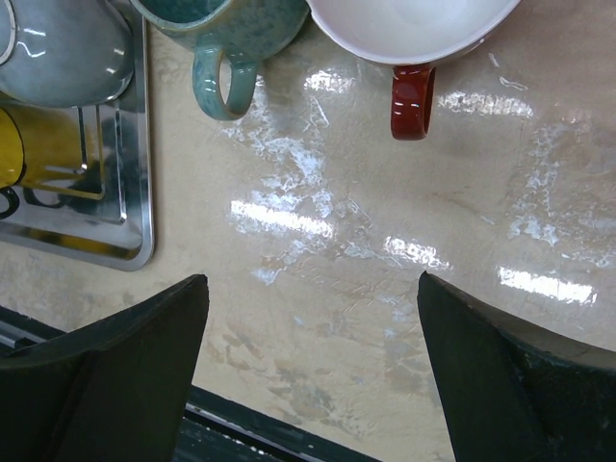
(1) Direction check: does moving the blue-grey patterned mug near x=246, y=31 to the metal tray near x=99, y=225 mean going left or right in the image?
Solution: left
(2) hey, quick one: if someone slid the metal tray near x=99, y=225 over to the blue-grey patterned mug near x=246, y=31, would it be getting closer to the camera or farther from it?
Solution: closer
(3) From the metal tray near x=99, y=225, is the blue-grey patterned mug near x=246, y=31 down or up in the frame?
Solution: up
